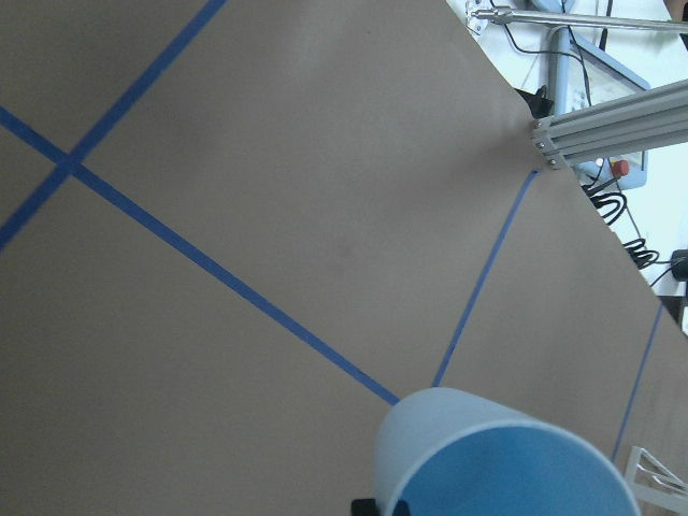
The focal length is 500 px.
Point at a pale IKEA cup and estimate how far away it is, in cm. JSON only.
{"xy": [447, 438], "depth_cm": 17.2}
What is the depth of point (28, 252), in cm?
32.8
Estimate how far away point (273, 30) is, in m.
0.437
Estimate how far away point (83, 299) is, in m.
0.346
